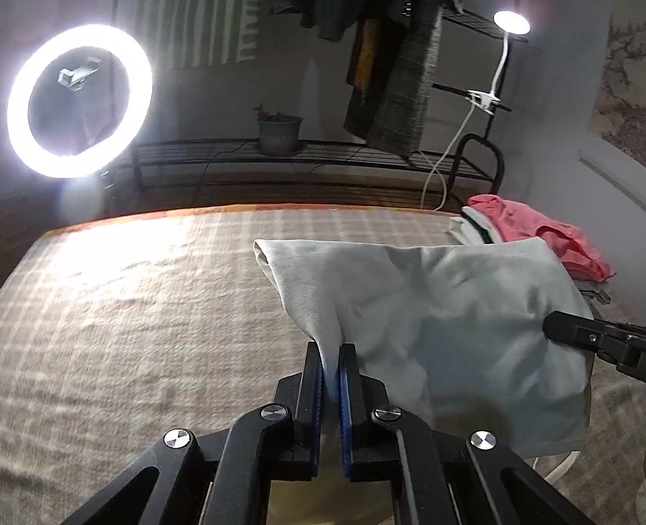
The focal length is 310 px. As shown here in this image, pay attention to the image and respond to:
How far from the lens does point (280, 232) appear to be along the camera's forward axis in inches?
18.08

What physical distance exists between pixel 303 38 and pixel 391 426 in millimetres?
1450

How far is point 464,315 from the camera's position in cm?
17.3

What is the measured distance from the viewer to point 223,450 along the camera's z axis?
0.201ft

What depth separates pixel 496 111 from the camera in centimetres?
134.2

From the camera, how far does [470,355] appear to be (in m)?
0.163

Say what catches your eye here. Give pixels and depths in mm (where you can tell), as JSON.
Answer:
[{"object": "checked tablecloth", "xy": [126, 308], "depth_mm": 309}, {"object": "glowing ring light", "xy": [79, 100]}, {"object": "pale grey-white garment", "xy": [453, 323], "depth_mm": 170}, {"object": "clip lamp", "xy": [510, 22]}, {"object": "potted plant", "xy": [279, 130], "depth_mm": 953}]

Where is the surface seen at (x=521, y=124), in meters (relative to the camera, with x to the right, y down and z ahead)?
(1.022, -0.727, 1.252)

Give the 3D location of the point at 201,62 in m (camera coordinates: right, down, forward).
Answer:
(-0.383, -0.634, 0.774)

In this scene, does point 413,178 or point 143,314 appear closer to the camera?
point 143,314

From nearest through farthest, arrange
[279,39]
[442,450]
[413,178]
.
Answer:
[442,450] < [279,39] < [413,178]

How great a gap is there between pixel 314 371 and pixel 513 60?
183.6 centimetres

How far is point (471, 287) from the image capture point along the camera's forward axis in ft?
0.606

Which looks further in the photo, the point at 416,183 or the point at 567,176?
the point at 416,183

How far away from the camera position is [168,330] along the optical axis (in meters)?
0.293

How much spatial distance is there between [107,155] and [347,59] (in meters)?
1.169

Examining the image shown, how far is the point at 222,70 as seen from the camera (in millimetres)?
1132

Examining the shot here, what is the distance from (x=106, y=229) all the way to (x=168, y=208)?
684 millimetres
